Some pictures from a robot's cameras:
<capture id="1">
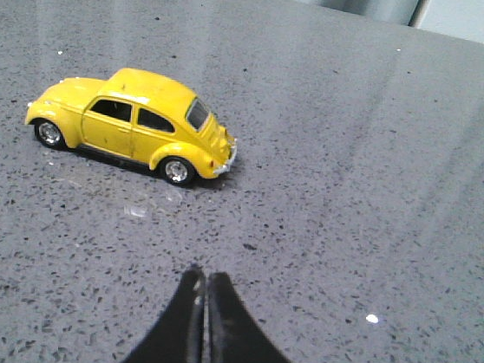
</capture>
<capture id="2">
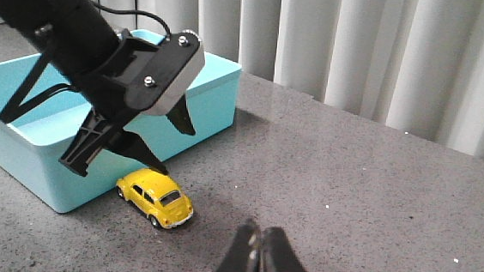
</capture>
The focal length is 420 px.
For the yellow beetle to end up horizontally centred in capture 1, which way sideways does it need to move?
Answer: Right
